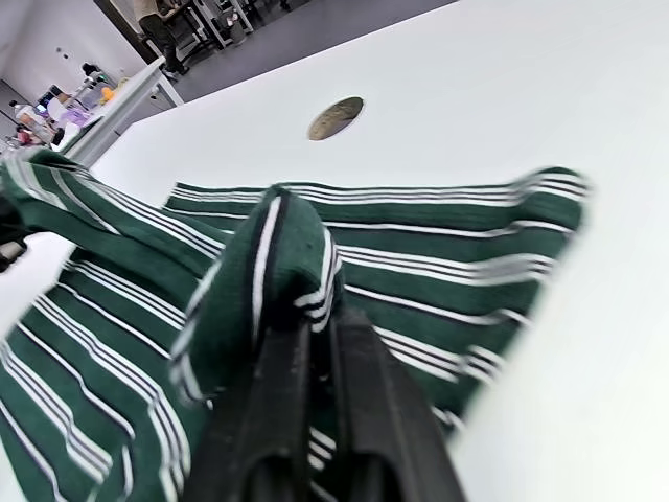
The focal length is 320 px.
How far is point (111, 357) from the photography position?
0.198m

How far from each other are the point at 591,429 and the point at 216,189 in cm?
32.5

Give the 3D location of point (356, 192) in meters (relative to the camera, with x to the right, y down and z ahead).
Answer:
(0.016, -0.052, 0.208)

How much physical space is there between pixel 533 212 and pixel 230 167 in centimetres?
29.5

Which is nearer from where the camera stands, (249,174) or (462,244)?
(462,244)

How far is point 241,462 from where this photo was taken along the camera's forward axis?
0.054 meters

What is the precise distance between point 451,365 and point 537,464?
0.038 metres

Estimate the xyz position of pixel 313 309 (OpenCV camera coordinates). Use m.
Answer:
(-0.005, 0.009, 0.080)

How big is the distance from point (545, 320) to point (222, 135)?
16.60 inches

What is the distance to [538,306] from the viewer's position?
117 millimetres

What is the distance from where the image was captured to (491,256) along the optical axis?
13.6 cm

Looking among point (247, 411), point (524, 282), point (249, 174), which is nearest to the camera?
point (247, 411)

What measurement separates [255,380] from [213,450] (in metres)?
0.014

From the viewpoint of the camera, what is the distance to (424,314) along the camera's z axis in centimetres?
13.5

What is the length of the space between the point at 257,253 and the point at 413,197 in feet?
0.415

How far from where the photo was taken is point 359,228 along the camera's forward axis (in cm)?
18.5

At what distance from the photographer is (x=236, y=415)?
0.205 ft

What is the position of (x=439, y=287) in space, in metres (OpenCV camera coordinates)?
(0.047, 0.006, 0.139)

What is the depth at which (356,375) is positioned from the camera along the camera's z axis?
6.5cm

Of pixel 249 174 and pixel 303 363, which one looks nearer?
pixel 303 363

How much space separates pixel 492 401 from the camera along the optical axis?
0.108m

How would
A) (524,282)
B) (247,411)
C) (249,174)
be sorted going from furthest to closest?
(249,174), (524,282), (247,411)
